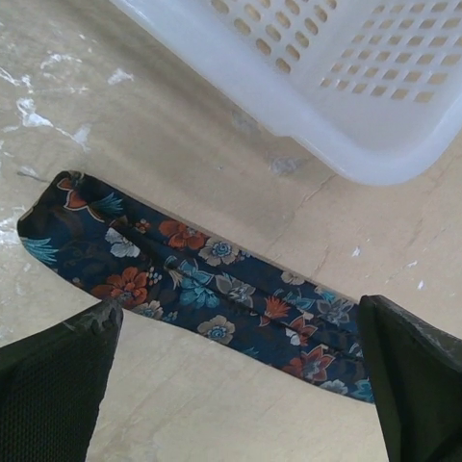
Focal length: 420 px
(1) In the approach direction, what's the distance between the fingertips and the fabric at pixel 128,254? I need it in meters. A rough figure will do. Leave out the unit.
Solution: 0.05
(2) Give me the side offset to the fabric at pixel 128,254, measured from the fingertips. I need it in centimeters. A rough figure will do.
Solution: left 6
